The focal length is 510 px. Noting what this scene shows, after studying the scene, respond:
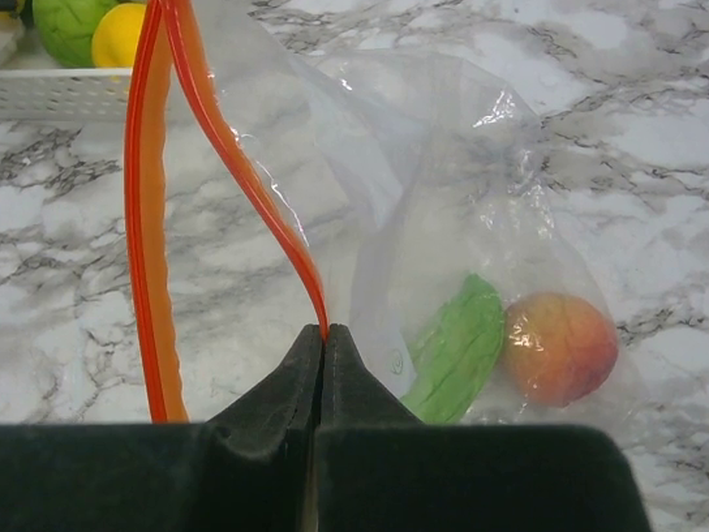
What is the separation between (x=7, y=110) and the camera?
425mm

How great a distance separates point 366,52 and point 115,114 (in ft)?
0.68

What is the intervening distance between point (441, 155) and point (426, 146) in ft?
0.04

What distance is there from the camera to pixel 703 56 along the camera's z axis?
0.36m

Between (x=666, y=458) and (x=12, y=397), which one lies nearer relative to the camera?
(x=666, y=458)

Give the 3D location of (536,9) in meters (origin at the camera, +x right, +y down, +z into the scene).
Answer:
(0.138, -0.195, 0.388)

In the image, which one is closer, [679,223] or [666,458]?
[666,458]

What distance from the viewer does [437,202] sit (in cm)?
35.6

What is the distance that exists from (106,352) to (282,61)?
0.26m

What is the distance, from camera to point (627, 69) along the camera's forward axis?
0.37 meters

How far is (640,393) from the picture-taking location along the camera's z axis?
12.55 inches

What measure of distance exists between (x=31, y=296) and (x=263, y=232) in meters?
0.20

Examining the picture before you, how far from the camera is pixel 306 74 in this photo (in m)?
0.40

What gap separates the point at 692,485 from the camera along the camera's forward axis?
0.30m

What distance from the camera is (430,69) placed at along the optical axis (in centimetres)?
38.8

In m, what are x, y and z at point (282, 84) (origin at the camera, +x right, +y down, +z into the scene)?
(-0.057, -0.144, 0.404)

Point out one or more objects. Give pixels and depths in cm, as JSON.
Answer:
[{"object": "round orange-red toy fruit", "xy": [557, 347], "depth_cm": 31.8}, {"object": "marble-pattern table", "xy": [658, 60], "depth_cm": 36.5}, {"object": "green leaf-shaped toy", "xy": [456, 352], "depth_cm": 31.9}]

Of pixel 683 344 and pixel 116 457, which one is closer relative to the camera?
pixel 116 457
